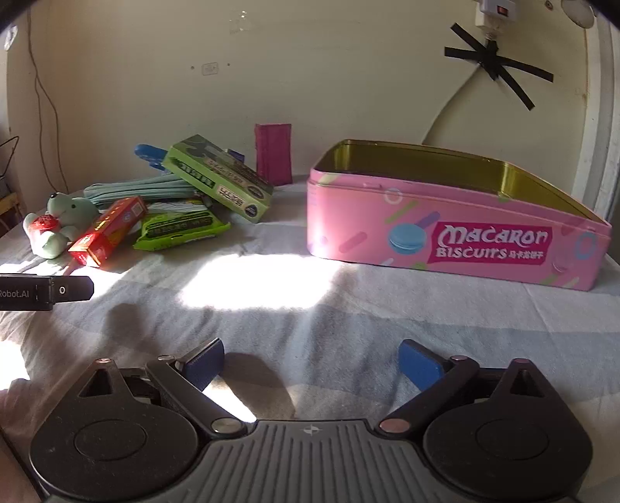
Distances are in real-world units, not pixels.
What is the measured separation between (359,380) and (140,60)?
1.721 ft

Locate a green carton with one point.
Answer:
[218, 179]

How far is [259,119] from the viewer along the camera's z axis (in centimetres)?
35.4

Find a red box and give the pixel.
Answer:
[108,230]

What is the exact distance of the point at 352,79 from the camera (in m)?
0.307

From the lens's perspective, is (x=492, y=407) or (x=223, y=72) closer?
(x=492, y=407)

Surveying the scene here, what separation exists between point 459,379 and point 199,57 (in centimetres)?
46.1

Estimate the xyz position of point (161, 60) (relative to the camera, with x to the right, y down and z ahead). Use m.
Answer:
(-0.233, -0.327, 0.303)

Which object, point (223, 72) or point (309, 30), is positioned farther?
point (223, 72)

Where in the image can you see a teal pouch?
(140, 190)

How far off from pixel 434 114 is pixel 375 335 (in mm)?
312

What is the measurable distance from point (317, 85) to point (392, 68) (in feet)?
0.333

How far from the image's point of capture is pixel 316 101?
33.0cm

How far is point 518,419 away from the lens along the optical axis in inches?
1.92

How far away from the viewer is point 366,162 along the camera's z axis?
1.204 feet

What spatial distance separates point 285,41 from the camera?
284mm

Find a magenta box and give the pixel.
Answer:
(273,154)

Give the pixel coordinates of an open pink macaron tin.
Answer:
(457, 228)

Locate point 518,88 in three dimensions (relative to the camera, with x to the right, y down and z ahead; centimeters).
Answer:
(28.6, -26.0, 26.1)

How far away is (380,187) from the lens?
195 millimetres

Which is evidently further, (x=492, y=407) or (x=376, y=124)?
(x=376, y=124)

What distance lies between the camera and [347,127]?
1.134ft

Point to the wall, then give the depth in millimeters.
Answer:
(362, 77), 303 millimeters
